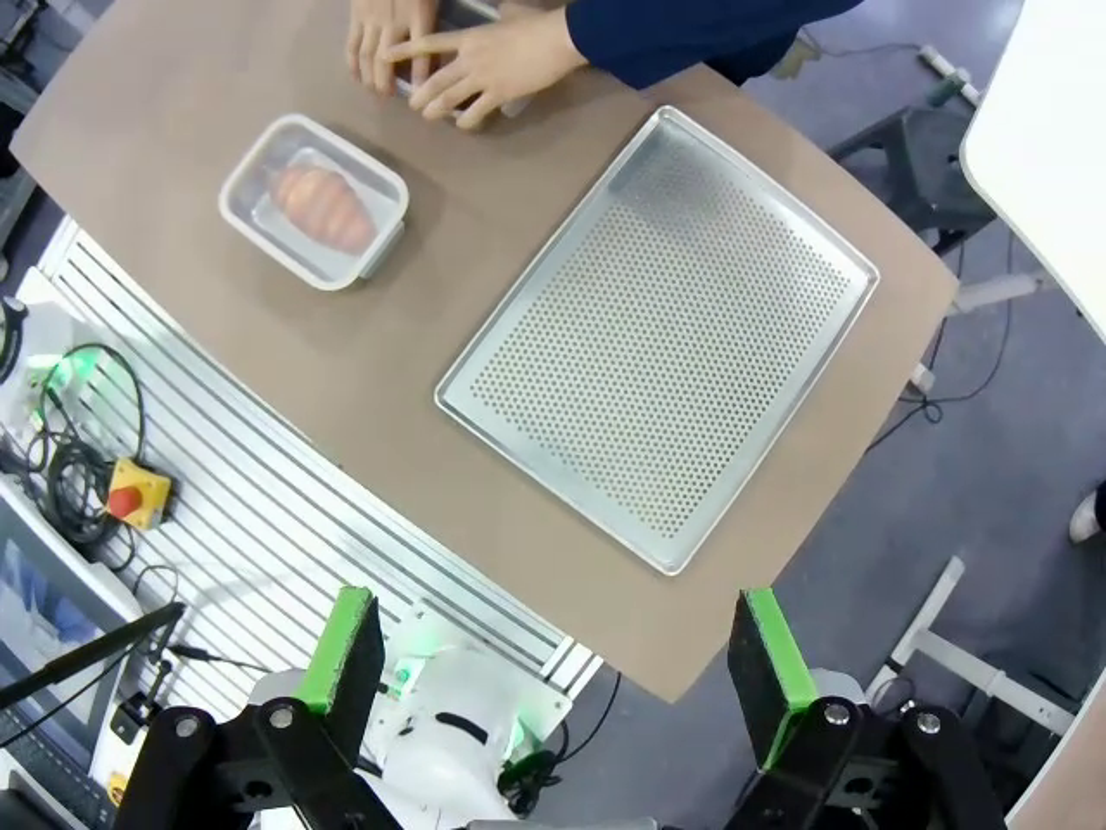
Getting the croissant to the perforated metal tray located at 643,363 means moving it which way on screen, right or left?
right
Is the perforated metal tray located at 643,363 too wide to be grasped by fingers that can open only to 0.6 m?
no
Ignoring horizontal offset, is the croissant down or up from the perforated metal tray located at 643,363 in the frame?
up
